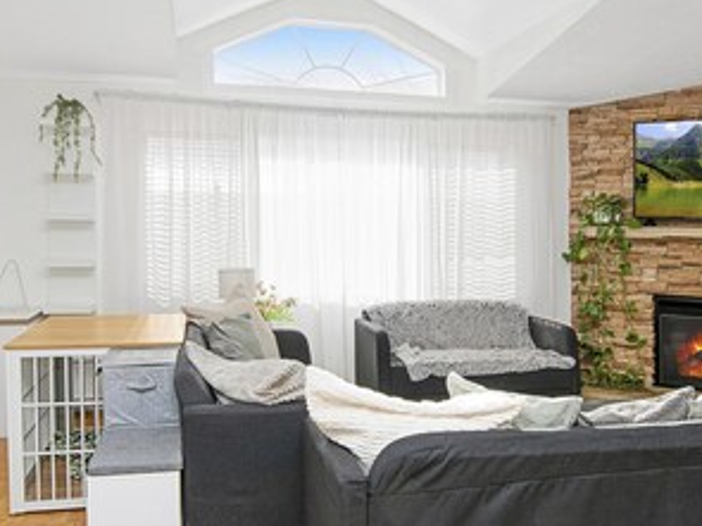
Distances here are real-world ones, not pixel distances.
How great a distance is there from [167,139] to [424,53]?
228 cm

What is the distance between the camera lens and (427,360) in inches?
211

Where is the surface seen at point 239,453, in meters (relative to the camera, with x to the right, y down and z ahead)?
(-0.42, 0.71, 2.86)

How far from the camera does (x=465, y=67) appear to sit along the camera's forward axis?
6595 mm

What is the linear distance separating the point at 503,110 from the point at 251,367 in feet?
14.0

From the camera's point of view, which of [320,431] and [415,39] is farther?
[415,39]

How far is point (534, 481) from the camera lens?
2168mm

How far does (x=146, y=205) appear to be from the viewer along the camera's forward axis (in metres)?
5.85

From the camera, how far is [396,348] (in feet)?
18.6

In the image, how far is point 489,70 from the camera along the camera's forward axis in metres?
6.31

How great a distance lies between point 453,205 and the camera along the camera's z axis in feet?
21.5

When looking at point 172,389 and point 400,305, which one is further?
point 400,305

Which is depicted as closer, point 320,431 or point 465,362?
point 320,431

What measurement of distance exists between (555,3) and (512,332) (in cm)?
243

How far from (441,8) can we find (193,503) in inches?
176

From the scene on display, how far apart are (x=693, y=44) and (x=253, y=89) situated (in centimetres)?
321

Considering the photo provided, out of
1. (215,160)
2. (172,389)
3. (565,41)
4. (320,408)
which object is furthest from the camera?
(215,160)

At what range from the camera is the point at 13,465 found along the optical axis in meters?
3.55

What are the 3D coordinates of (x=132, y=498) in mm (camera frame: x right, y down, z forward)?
(-778, 838, 2728)

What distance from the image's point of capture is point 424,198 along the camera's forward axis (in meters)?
6.48

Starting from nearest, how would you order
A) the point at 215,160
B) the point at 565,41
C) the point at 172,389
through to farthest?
the point at 172,389, the point at 565,41, the point at 215,160

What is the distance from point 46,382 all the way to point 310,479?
2.42m

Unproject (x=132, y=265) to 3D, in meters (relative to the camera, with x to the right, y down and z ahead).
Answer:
(-1.64, 0.02, 5.79)
